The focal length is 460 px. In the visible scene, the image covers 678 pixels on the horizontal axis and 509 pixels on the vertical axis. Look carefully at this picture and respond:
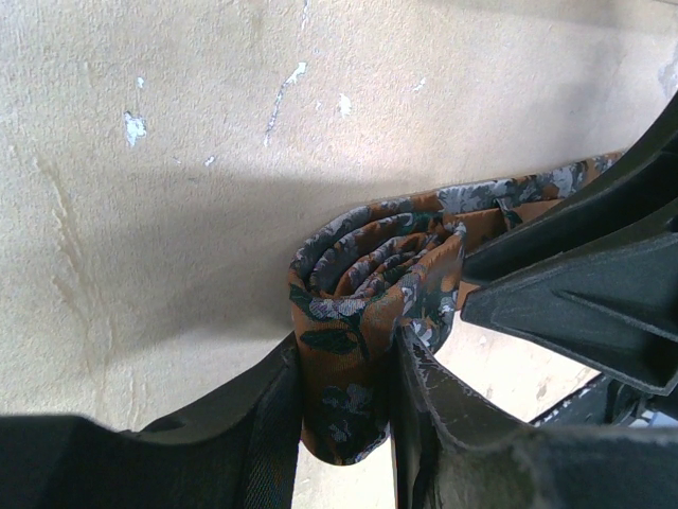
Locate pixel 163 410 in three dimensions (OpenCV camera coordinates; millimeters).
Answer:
(-61, 55, 163)

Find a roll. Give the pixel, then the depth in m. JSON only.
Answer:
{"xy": [369, 265], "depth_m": 0.153}

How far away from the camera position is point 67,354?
0.141 metres

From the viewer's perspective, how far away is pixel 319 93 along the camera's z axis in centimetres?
15.9

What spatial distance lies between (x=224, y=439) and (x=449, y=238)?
11.8cm

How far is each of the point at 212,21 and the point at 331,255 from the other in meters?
0.078

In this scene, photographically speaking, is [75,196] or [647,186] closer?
[75,196]

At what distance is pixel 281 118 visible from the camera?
15.5 cm

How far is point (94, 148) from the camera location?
129 millimetres

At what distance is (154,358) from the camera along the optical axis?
156 millimetres

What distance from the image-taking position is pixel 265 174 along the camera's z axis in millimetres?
158

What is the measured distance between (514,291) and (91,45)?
0.498ft

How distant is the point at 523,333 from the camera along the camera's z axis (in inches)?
6.83

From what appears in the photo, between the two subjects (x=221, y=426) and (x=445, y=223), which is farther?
(x=445, y=223)

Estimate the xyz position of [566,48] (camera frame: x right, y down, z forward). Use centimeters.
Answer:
(11.7, -10.7, 22.5)

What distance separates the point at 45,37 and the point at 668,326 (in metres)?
0.208

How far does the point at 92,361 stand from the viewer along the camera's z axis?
14.5 centimetres

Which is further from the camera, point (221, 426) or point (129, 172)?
point (129, 172)
